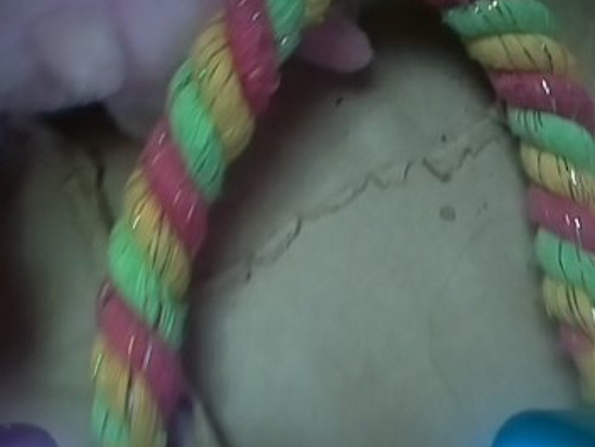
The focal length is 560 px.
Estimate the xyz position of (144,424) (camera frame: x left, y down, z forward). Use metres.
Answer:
(0.030, 0.039, 0.104)

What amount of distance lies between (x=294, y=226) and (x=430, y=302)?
0.127ft

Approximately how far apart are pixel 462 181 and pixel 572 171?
0.027m

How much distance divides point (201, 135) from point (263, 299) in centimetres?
4.6

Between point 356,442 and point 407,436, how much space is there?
0.012 metres

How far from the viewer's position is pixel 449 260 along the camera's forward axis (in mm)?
141

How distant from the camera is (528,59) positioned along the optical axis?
0.129m

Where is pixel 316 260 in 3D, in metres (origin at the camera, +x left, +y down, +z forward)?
(-0.005, 0.009, 0.140)

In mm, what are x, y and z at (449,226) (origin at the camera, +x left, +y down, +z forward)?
(-38, 1, 144)

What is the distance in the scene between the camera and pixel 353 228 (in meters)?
0.143

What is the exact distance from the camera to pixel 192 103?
4.36 inches

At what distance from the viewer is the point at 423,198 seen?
14.6 centimetres

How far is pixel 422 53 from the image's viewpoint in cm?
15.5

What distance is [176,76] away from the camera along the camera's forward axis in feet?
0.376

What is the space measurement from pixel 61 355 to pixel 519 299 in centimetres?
11.3

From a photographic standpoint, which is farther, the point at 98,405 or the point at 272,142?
the point at 272,142

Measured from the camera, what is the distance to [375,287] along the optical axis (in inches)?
5.48

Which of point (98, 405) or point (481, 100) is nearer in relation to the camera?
point (98, 405)

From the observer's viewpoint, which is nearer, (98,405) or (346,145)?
(98,405)

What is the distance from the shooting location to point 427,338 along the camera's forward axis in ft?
0.446

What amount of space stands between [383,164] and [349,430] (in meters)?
0.067
